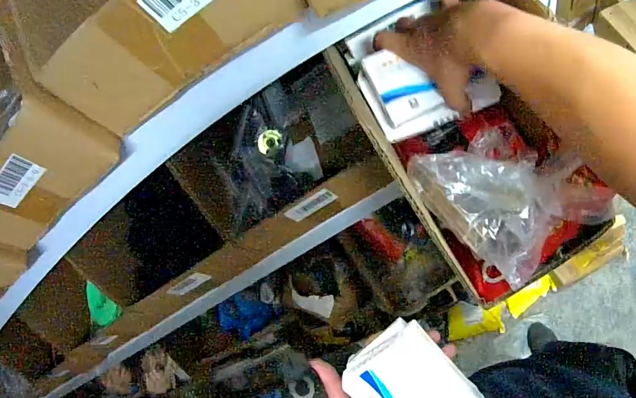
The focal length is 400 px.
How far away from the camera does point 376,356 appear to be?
13.01 inches

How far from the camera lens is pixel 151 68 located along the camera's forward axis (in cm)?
21.1

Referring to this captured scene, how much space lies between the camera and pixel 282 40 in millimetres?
258

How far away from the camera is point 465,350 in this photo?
1291 mm

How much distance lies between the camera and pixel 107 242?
50.0cm

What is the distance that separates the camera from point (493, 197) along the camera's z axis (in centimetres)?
32.2

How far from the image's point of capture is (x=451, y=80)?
1.115 ft

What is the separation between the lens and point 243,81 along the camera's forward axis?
273 mm

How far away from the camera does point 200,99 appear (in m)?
0.280
